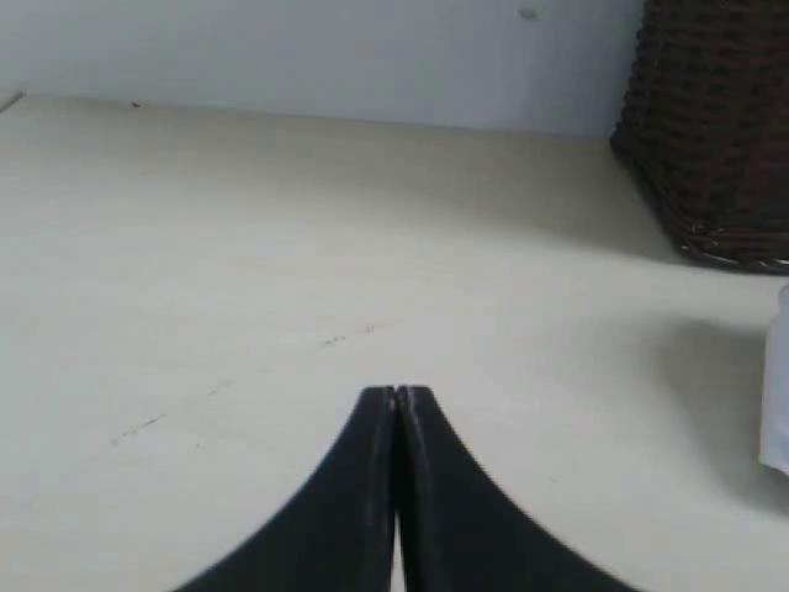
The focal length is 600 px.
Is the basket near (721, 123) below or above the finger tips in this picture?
Above.
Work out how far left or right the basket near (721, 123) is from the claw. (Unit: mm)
Right: 242 millimetres.
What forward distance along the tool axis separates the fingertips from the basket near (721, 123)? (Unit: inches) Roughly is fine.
14 inches.
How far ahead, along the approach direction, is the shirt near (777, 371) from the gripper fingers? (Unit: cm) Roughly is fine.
20 centimetres.
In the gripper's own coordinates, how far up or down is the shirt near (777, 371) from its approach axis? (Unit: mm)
Down: 100 millimetres.
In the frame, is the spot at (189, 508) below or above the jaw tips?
Below.
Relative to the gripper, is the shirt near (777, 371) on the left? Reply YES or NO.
NO.
